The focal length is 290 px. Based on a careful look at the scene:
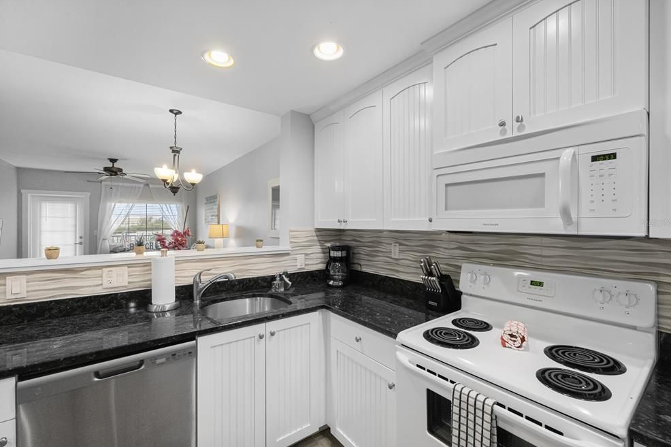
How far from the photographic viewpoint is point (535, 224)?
1118 mm

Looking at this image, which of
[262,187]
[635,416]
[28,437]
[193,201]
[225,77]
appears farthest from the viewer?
[193,201]

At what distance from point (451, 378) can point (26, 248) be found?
7803 mm

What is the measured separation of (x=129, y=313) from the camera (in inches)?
64.9

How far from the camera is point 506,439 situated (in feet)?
3.19

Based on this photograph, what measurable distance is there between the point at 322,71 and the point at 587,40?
1.25 meters

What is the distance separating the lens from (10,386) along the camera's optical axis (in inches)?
41.5

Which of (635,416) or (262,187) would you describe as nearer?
(635,416)

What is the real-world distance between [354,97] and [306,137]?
59 cm

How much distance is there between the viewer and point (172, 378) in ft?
4.51

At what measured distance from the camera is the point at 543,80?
1.12 meters

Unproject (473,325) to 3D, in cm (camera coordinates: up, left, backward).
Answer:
(-49, -66, -140)

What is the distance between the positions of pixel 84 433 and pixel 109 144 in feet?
14.1

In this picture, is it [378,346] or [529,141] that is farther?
[378,346]

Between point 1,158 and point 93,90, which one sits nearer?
point 93,90

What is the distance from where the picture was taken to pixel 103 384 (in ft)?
3.98

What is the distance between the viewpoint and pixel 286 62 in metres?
1.66

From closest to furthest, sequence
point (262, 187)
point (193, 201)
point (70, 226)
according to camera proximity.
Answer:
point (262, 187) < point (70, 226) < point (193, 201)

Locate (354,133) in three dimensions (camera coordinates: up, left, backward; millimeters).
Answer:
(638, -131, -2076)

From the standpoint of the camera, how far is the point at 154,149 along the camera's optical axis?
460 cm

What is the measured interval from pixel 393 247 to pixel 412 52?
125cm

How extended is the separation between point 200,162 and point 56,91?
3.02m

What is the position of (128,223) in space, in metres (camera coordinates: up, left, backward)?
(0.00, 4.72, -6.58)
